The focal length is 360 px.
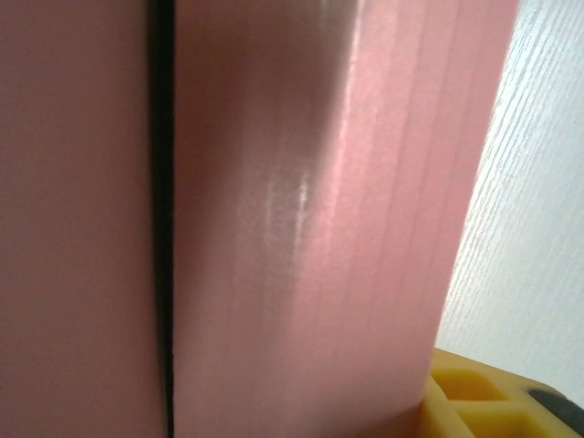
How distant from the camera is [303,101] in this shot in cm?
4.0

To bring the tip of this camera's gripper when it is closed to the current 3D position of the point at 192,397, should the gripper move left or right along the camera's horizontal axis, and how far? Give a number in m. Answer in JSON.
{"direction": "left", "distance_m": 0.017}

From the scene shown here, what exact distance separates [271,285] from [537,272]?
169 millimetres

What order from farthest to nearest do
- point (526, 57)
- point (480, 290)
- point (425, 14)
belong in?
point (480, 290) → point (526, 57) → point (425, 14)

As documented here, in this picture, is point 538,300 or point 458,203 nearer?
point 458,203

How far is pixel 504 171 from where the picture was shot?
0.509 feet

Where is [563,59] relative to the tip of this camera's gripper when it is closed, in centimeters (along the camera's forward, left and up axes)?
(5.2, -11.0, 10.0)

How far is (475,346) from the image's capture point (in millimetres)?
176

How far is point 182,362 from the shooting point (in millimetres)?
54

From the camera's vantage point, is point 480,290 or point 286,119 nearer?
point 286,119

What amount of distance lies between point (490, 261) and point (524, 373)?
65 millimetres

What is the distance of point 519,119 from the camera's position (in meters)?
0.15

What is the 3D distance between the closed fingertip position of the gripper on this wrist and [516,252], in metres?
0.13

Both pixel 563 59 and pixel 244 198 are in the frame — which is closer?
pixel 244 198

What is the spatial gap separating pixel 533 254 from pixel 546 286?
0.062 feet

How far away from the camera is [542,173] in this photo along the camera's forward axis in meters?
0.15

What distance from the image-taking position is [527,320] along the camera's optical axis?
0.17 m

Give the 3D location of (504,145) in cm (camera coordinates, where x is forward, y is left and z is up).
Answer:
(15.3, -9.3, 3.2)

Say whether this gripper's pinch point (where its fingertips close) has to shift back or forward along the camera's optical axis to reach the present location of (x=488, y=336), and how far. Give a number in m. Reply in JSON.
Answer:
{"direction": "forward", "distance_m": 0.082}

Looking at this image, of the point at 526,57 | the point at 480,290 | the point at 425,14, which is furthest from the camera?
the point at 480,290

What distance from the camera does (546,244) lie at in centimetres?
16.3

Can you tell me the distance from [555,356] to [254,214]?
0.20 m

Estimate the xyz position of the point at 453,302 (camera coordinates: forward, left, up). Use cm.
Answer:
(16.8, -7.8, -3.9)

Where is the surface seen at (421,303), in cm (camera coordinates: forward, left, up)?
(5.3, -2.0, -1.3)

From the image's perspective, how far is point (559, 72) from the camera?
0.479 ft

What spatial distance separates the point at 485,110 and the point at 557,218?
150mm

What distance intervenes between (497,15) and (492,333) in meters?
0.17
